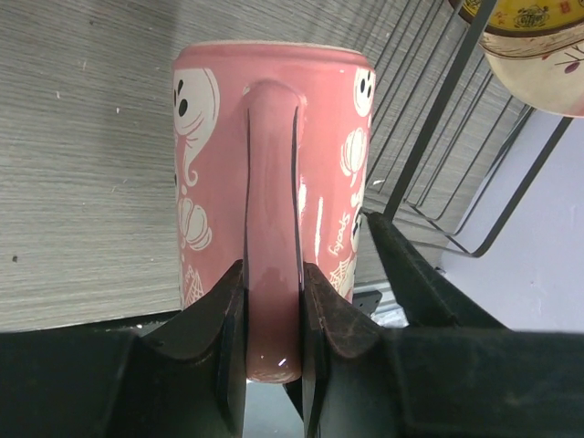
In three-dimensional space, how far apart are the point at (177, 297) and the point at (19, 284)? 130 mm
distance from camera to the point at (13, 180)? 227 mm
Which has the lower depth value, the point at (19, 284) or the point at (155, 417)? The point at (155, 417)
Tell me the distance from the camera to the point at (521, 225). 659 mm
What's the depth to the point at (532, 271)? 648 mm
